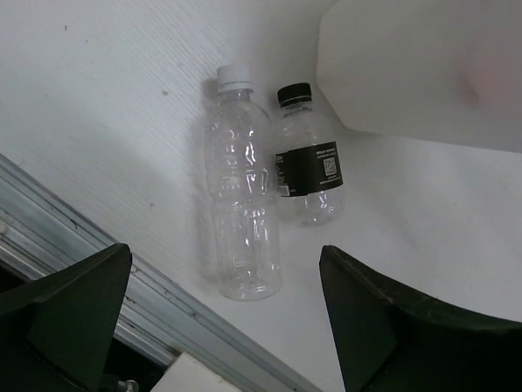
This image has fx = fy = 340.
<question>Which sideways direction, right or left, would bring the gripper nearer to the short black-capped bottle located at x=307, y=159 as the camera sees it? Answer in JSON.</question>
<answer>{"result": "right"}</answer>
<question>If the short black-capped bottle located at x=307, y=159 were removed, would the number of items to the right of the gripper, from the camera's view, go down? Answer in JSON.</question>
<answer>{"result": "yes"}</answer>
